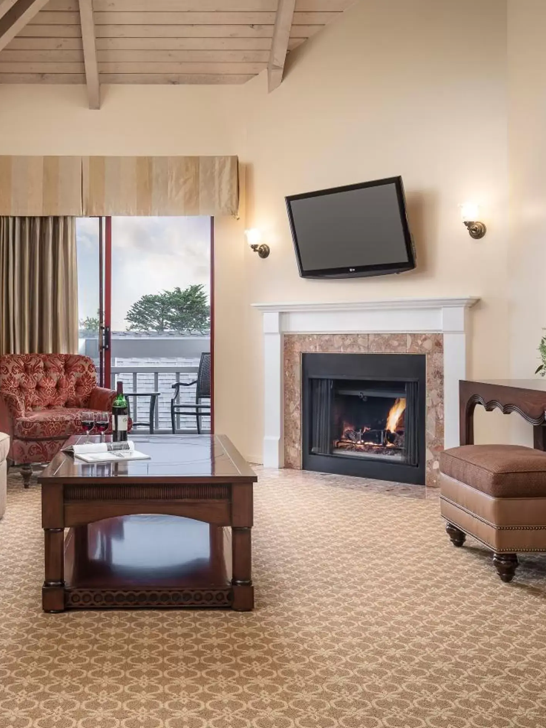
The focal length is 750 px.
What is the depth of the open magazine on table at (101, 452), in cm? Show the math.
Opposite edges: (64, 448), (149, 457)
Actual size ≈ 37.0 cm
Size in the image = √((149 − 64)² + (457 − 448)²) = 85 px
Depth = focal length × actual size / size in the image = 750 × 37.0 / 85 = 326.5 cm
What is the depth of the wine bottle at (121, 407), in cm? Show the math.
Opposite edges: (119, 381), (119, 441)
Actual size ≈ 27.7 cm
Size in the image = 441 − 381 = 60 px
Depth = focal length × actual size / size in the image = 750 × 27.7 / 60 = 346.2 cm
